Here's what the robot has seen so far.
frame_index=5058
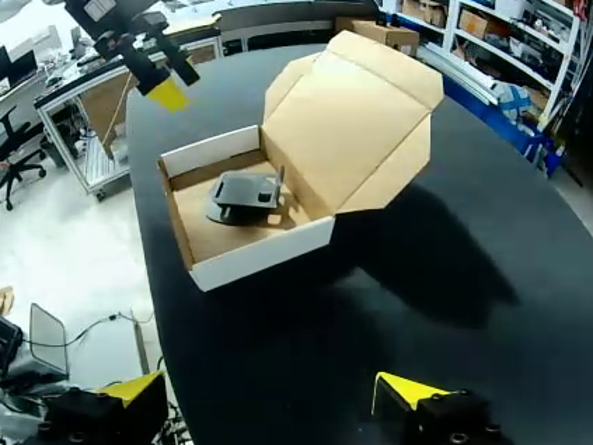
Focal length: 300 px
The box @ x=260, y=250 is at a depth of 27.1 cm.
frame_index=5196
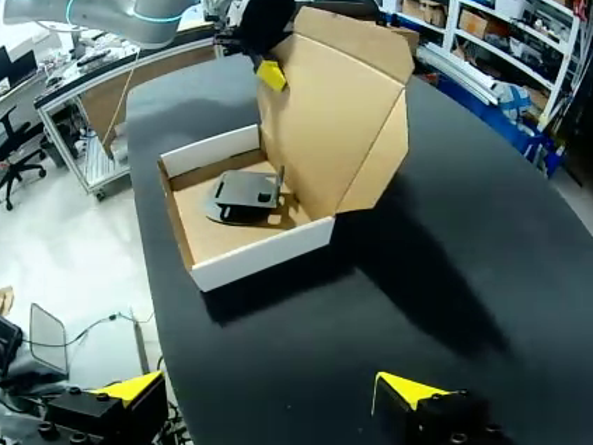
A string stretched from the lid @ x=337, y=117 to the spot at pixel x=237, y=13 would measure 22.8 cm.
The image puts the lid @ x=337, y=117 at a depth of 27.4 cm.
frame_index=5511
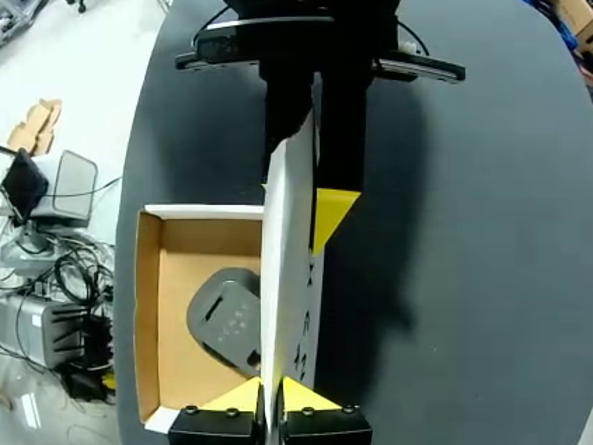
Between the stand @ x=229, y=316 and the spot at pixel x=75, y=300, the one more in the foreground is the stand @ x=229, y=316.
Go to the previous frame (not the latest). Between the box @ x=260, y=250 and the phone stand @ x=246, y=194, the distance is 9.2 cm.
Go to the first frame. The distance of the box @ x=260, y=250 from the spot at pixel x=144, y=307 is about 100.8 cm.
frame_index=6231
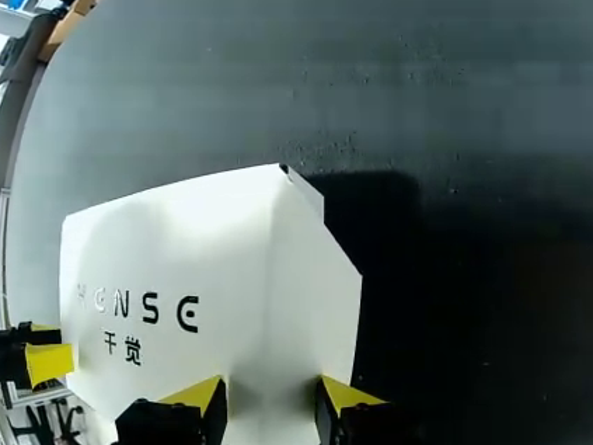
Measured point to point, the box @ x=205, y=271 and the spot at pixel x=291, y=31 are 16.7 cm apart.
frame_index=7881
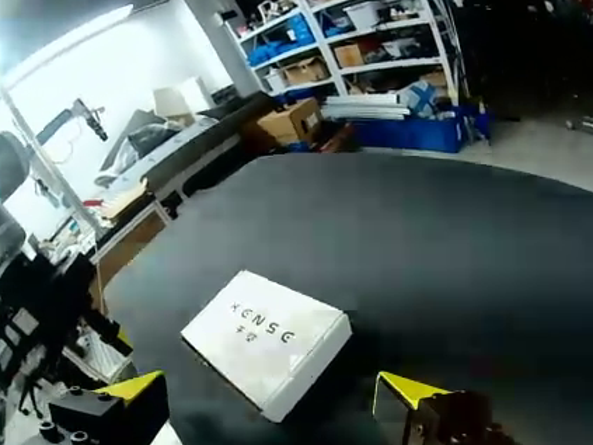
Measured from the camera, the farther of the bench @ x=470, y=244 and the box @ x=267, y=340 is the bench.
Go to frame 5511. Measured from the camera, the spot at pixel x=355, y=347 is 24.6 cm away.
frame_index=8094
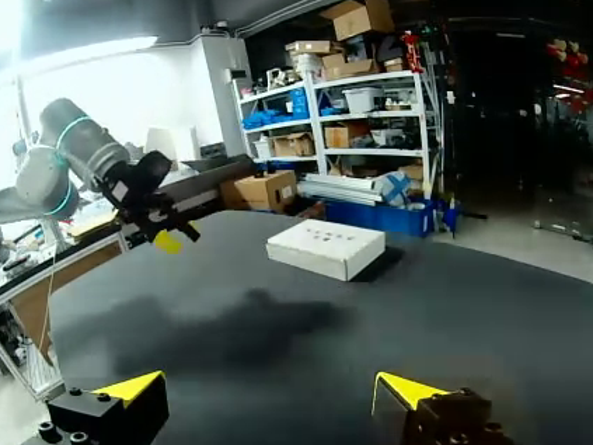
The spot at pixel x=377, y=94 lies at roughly 261.4 cm from the camera.
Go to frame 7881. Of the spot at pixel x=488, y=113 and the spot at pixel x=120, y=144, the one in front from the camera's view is the spot at pixel x=488, y=113.
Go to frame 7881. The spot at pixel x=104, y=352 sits 148.2 cm from the camera.
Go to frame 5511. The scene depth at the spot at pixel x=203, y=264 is 25.6 cm.
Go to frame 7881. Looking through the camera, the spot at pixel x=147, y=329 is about 49.6 cm away.
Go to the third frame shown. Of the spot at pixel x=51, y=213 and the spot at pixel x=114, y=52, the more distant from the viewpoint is the spot at pixel x=114, y=52.
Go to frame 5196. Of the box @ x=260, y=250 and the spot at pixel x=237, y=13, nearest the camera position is the box @ x=260, y=250.
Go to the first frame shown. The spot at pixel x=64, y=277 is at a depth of 112.0 cm.
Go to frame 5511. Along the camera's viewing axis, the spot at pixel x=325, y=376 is 24.2 cm out.
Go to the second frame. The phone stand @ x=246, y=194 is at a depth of 33.7 cm.
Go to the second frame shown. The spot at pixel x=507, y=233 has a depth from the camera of 34.1 cm.
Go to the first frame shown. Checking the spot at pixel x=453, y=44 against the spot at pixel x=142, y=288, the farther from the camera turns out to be the spot at pixel x=453, y=44.
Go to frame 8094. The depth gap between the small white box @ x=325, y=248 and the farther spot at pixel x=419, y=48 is 159.3 cm.
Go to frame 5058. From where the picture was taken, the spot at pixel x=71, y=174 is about 168.0 cm away.
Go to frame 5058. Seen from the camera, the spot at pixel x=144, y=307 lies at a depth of 103.8 cm.
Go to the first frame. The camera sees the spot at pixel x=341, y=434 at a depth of 19.4 cm.
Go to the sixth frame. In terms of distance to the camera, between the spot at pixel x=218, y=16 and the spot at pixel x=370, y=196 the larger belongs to the spot at pixel x=218, y=16.
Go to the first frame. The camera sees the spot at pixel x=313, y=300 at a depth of 27.5 cm.
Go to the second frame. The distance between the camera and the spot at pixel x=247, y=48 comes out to 34.8 cm.
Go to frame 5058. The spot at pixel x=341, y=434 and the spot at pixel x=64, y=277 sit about 150.8 cm from each other.
